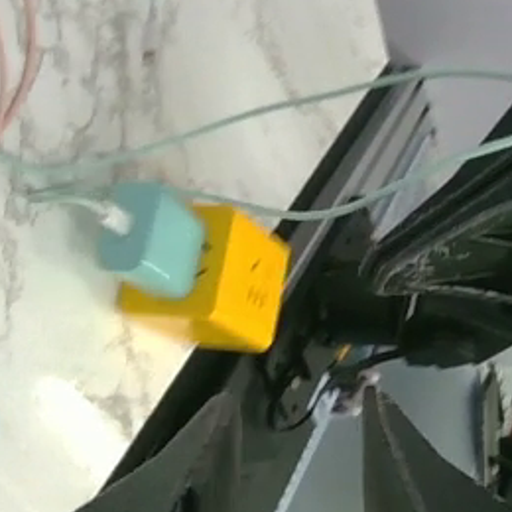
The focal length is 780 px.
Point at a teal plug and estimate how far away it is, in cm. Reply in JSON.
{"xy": [152, 235], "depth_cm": 33.7}
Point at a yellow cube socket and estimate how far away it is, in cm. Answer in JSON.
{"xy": [227, 314], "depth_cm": 37.4}
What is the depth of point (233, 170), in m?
0.476
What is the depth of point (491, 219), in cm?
25.7
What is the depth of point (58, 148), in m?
0.347
